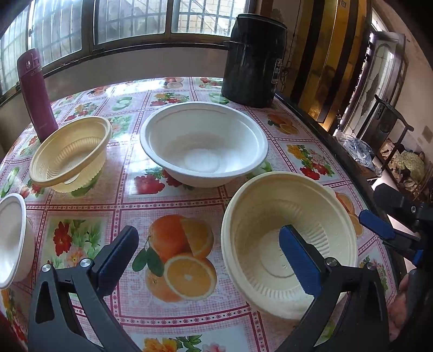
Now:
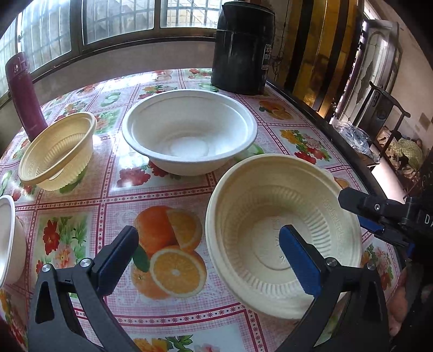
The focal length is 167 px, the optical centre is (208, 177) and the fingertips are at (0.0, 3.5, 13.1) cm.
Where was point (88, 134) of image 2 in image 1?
[105, 140]
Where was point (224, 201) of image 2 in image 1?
[237, 214]
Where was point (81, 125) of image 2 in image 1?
[95, 129]
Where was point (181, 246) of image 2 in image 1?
[194, 253]
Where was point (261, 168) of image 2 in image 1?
[271, 184]
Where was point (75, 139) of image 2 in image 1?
[88, 142]
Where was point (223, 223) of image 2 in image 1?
[234, 234]
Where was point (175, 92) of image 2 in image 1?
[189, 104]
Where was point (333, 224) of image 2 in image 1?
[332, 237]
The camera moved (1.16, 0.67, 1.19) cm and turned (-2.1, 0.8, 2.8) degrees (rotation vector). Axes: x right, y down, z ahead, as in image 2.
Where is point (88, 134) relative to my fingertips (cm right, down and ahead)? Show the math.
Same point in image 1: (105, 140)
Lens distortion: too large to triangulate
Estimated depth ~ 15.4 cm
Right of the camera ~ -13.9 cm
Down from the camera ~ -5.0 cm
Offset = (right, down, depth) - fingertips = (-13.9, -5.0, 15.4) - (0.0, 3.5, 13.1) = (-13.9, -8.5, 2.3) cm
Between the fingers? no
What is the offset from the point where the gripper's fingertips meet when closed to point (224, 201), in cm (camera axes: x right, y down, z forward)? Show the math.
Same point in image 1: (237, 214)
Lens distortion: small
Corrected for the turn = (237, 214) rotated by (2.1, -0.8, -2.8) degrees = (236, 206)
Shift in x = 236 - 224 = 12 px
Pixels from centre = 236 - 208 = 28 px
Depth = (focal length * move right - pixels from centre * move ahead) / shift = (167 * 1.16 - 28 * 1.19) / 12 = (193.72 - 33.32) / 12 = 160.4 / 12 = 13.4 cm
Right of the camera = (x - centre x) * depth / focal length = (224 - 208) * 13.4 / 167 = 1.3 cm
Down from the camera = (y - centre y) * depth / focal length = (201 - 177) * 13.4 / 167 = 1.9 cm
Offset = (right, down, depth) - fingertips = (1.3, 1.9, 13.4) - (0.0, 3.5, 13.1) = (1.3, -1.6, 0.3) cm
Between the fingers? maybe
